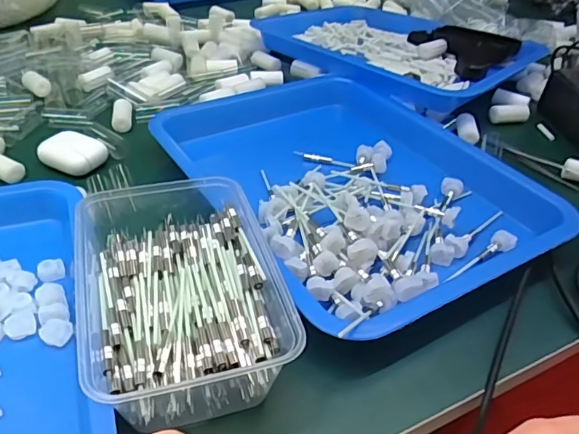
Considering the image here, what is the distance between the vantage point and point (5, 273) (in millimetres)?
347

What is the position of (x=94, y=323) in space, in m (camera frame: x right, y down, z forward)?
(-0.111, 0.061, 0.280)

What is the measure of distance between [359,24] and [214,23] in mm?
233

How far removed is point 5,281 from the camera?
0.342m

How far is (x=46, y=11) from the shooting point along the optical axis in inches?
30.75

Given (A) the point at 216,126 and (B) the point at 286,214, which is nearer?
(B) the point at 286,214

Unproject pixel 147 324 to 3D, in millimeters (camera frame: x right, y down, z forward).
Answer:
(-86, 65, 299)

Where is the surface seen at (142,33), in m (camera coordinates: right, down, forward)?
(-0.205, -0.253, 0.700)

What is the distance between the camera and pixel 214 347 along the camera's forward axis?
27.6 centimetres

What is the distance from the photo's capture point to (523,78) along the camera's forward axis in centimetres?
68.6

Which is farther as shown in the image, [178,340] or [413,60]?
[413,60]

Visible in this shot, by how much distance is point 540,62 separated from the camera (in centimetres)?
69.2

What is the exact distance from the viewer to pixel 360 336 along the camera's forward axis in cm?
30.7

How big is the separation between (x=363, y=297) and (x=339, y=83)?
1.088ft

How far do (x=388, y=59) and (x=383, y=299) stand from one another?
43.3 centimetres

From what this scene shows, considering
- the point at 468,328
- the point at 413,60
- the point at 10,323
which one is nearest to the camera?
the point at 10,323

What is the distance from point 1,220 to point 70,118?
180 millimetres

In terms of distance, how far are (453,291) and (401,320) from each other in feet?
0.165

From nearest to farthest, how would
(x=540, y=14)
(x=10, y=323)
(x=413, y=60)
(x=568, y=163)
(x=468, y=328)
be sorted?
(x=10, y=323), (x=468, y=328), (x=568, y=163), (x=413, y=60), (x=540, y=14)

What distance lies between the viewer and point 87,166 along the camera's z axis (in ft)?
1.512

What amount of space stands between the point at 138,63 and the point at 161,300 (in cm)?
43.2

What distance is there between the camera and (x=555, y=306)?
0.388 meters
